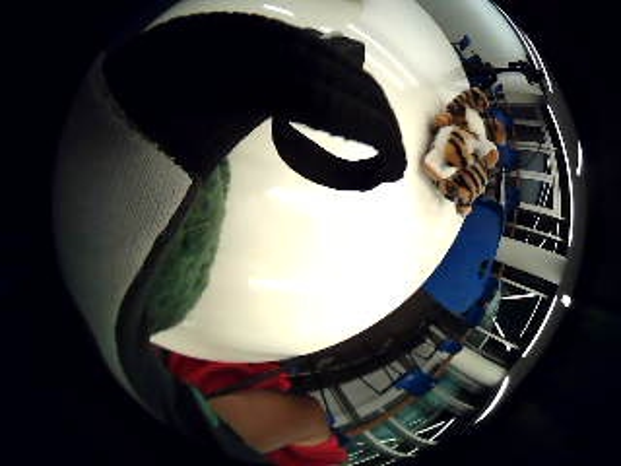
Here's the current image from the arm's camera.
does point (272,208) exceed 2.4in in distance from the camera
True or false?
true
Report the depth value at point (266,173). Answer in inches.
3.6in
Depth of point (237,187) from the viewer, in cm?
8.7cm
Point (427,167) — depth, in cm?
12.8cm
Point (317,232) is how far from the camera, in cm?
11.5cm
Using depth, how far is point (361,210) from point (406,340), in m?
2.550m
